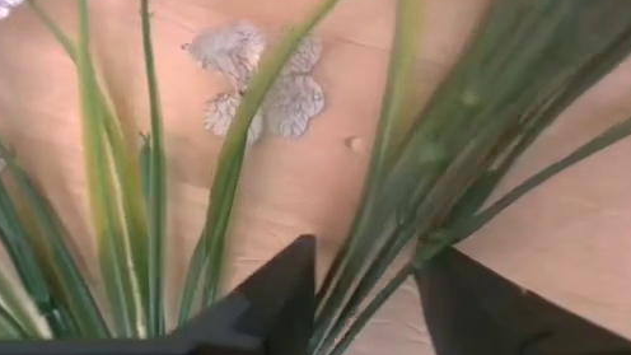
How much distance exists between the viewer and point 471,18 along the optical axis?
92 millimetres

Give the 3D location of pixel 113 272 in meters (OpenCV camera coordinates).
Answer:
(-0.054, 0.025, 0.112)

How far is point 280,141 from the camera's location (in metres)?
0.104

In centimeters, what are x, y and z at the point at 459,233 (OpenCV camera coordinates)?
(3.5, 1.3, 9.7)

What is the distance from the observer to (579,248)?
0.096m

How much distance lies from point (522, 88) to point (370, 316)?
0.066 m

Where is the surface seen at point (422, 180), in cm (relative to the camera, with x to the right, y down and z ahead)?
(2.5, 0.1, 9.5)

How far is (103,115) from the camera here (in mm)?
106

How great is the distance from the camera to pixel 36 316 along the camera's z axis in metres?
0.116

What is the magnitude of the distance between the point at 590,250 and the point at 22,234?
0.146 m

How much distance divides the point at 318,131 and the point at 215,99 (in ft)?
0.087

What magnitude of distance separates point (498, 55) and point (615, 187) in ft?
0.138

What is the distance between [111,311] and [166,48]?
0.071 metres

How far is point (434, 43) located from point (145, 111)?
0.238 ft

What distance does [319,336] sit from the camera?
106 mm

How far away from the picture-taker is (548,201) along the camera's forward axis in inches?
3.74

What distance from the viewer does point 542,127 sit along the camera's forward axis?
9.0cm

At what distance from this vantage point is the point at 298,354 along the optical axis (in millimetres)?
77
